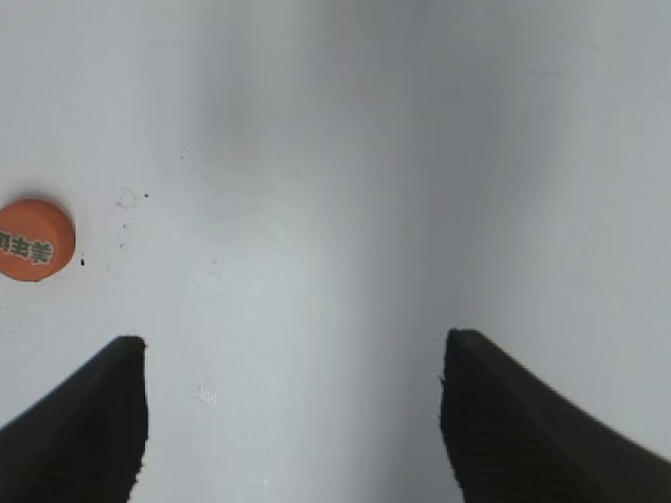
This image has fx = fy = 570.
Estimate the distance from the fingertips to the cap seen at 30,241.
12.2 cm
